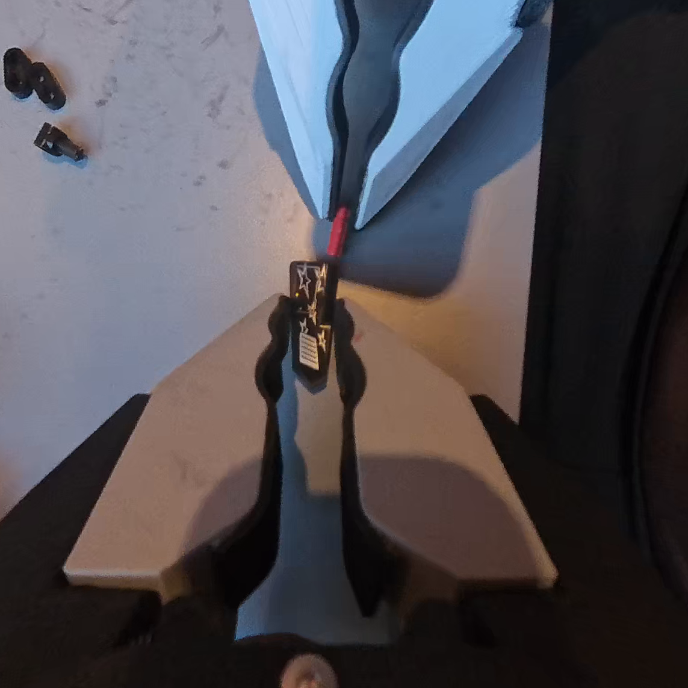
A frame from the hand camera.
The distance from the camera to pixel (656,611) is 0.063 meters.
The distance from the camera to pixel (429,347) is 0.155 meters.
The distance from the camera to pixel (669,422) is 0.218 meters.
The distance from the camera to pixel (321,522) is 0.152 meters.
